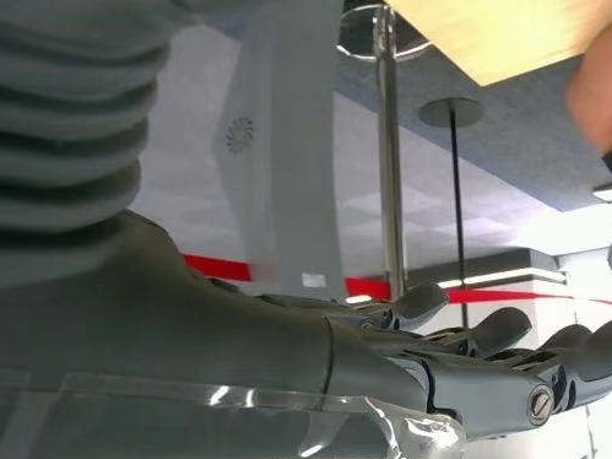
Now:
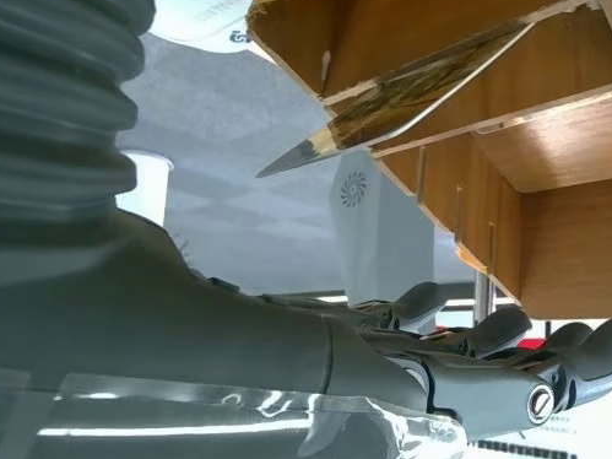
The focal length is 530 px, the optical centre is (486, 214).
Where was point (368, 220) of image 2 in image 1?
[260, 168]
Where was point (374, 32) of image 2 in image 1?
out of view
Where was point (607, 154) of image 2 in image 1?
out of view
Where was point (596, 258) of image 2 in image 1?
out of view
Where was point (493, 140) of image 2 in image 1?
out of view
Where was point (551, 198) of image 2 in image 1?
out of view
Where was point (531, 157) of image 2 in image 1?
out of view
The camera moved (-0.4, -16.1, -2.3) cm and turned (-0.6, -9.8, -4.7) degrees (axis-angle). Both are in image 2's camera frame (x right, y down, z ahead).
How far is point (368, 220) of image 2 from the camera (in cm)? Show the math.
In image 1: (260, 168)
Lens distortion: small
Corrected for the turn = (260, 168) rotated by (0.6, 9.8, 4.7) degrees = (365, 151)
Shift in y = 151 - 220 = -69 px
Pixels from centre = 151 - 214 = -63 px
Depth = (focal length × move down - pixels from centre × move ahead) / shift = (530 × (-16.1) - (-63) × (-2.3)) / (-69) = (-8533 - 144.9) / (-69) = -8677.9 / (-69) = 125.8 cm
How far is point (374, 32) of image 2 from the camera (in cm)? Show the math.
In image 1: out of view, so can't triangulate
Depth by eye ≈ 16.9 cm
